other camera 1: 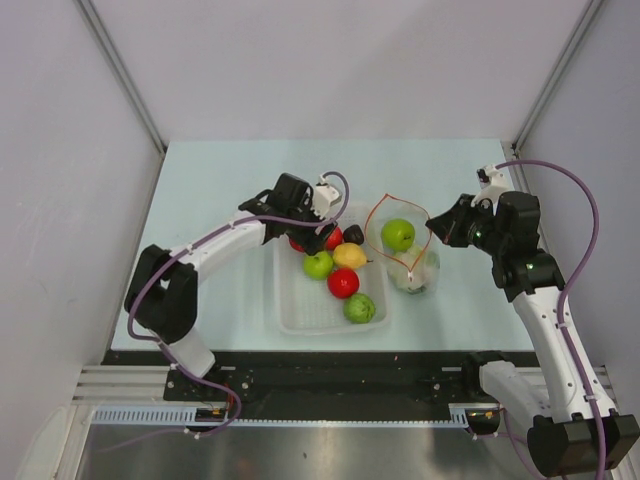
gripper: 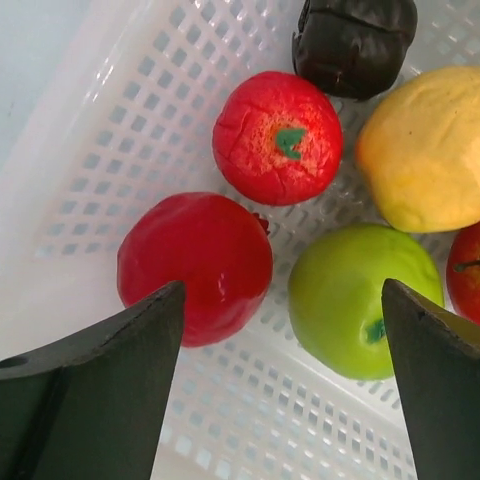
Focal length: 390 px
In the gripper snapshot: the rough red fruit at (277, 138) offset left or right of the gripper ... left: 2 millimeters
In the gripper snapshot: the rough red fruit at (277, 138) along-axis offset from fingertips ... 55 millimeters
